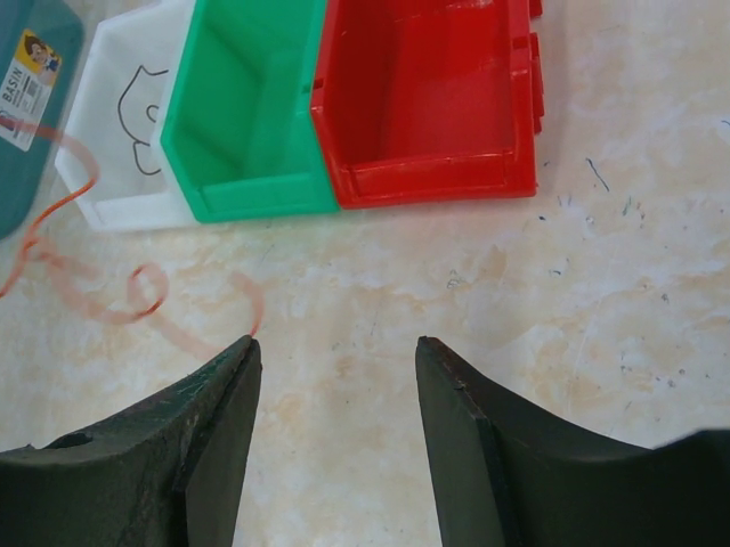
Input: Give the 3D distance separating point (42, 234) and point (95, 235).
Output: About 89mm, straight-line.
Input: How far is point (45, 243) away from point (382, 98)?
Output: Estimated: 387mm.
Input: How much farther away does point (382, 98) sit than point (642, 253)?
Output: Close to 94mm.
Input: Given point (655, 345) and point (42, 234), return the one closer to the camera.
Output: Looks like point (655, 345).
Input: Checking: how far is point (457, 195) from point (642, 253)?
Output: It comes to 102mm.
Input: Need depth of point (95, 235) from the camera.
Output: The depth is 468mm.
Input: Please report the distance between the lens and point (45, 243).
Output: It's roughly 501mm from the lens.
